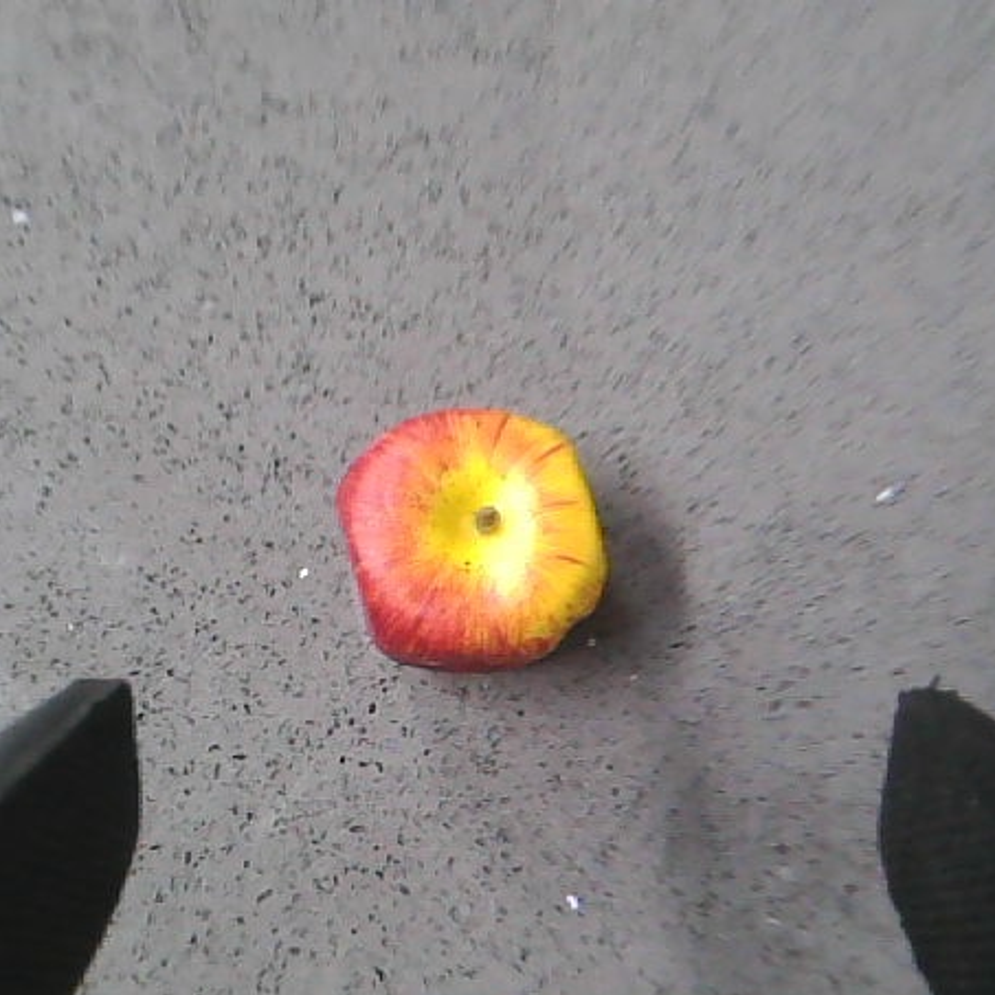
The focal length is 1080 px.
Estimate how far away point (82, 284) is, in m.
0.325
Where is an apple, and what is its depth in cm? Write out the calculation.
Pixel: (473, 539)
Opposite edges: (442, 411), (508, 667)
Size in the image = √((508 - 442)² + (667 - 411)²) = 264 px
Actual size ≈ 6.3 cm
Depth = focal length · actual size / size in the image = 1080 · 6.3 / 264 = 25.8 cm
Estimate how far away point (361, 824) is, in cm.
29.1
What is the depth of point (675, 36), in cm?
37.8
